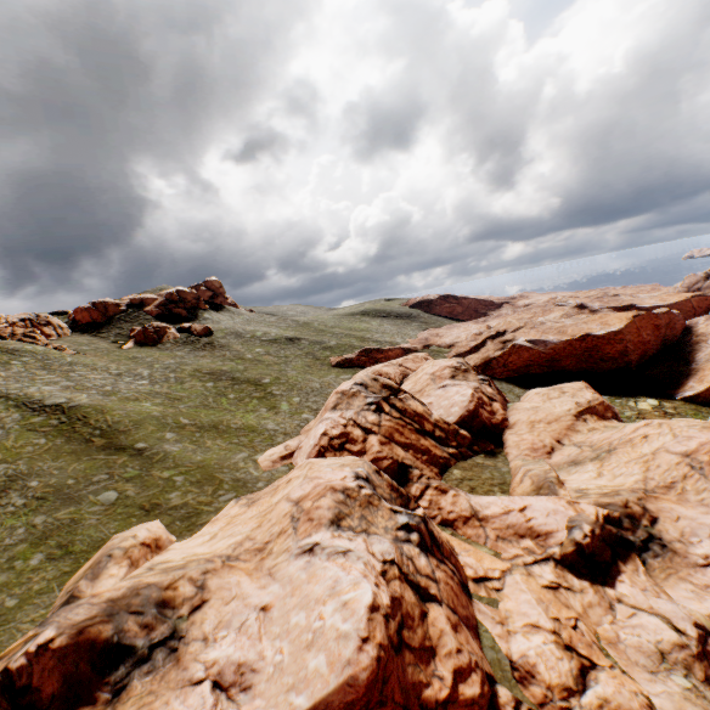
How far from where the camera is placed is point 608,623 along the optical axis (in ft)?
67.5

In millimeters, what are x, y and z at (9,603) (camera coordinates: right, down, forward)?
(-16895, 12144, 18879)

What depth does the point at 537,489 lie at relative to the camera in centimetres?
2956

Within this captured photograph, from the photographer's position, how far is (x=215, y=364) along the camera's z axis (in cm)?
5754

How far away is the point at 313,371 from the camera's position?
59.3 meters

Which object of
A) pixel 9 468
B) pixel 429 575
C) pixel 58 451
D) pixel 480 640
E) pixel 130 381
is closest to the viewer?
pixel 429 575

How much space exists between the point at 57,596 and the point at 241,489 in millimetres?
11977

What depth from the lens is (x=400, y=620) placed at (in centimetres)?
1526

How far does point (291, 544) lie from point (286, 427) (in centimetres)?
2152

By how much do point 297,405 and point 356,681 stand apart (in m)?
34.6

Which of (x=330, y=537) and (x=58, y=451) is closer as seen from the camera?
(x=330, y=537)

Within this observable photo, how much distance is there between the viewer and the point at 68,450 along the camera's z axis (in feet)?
102

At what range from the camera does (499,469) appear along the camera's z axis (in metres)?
34.9

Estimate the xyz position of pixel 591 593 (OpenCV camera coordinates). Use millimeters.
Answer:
(13128, 13296, 22149)

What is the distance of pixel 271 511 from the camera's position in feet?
74.1

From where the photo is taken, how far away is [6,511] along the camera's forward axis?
24.4 meters

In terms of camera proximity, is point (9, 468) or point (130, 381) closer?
point (9, 468)

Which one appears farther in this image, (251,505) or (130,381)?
(130,381)

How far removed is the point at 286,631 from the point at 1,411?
35.0 metres

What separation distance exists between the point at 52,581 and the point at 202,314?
2344 inches

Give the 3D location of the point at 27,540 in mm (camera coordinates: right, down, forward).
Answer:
(-19298, 10923, 22717)

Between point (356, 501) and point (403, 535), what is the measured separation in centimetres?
281

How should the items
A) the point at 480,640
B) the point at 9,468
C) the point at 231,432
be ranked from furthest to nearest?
the point at 231,432
the point at 9,468
the point at 480,640
